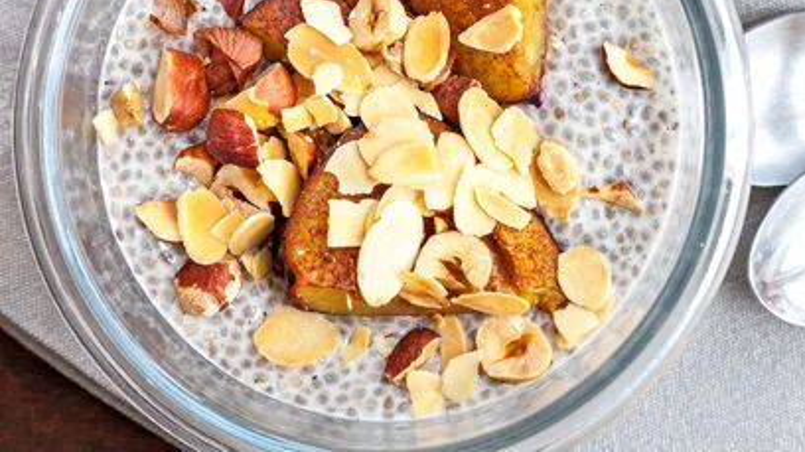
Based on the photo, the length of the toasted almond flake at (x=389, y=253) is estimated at 1.9 cm.
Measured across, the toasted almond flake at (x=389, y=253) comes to 0.9 cm.
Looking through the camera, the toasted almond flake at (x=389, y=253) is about 33.7 cm away.
